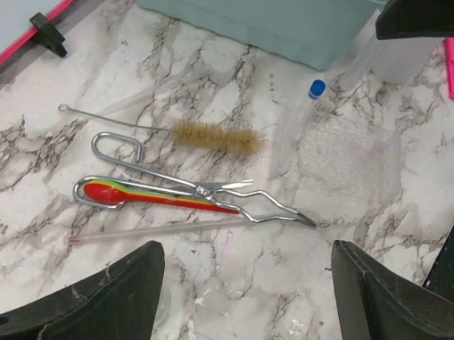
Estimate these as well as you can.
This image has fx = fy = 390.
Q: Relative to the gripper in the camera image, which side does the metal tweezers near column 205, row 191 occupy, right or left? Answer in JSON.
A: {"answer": "left"}
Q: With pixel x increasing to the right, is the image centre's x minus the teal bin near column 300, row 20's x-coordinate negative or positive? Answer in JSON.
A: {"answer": "negative"}
